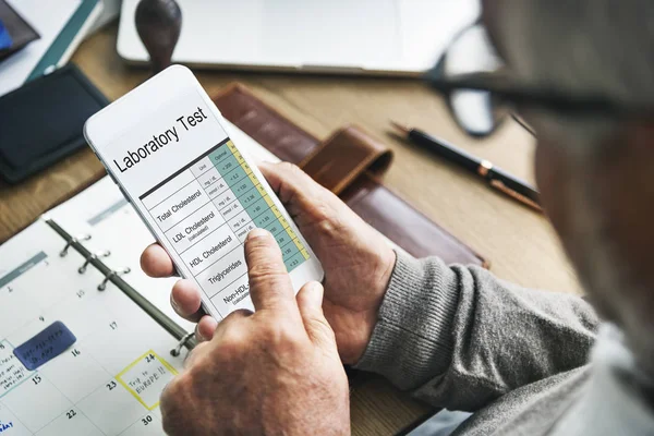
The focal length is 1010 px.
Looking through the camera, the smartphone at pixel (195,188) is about 22.7in away.
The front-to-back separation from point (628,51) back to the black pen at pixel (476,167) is 12.6in.
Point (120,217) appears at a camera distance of 24.3in.
